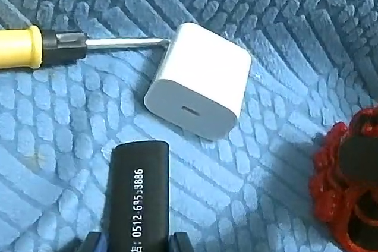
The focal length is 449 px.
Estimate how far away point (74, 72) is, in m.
0.206
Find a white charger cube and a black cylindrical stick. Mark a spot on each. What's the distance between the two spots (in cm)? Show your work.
White charger cube: at (199, 91), depth ≈ 19.2 cm
Black cylindrical stick: at (140, 195), depth ≈ 16.4 cm
Difference across the image ≈ 4.9 cm
Depth difference = 19.2 - 16.4 = 2.8 cm
Total distance = sqrt(difference across the image^2 + depth difference^2) = sqrt(4.9^2 + 2.8^2) = 5.6 cm
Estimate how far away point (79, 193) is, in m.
0.177
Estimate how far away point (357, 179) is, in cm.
17.1
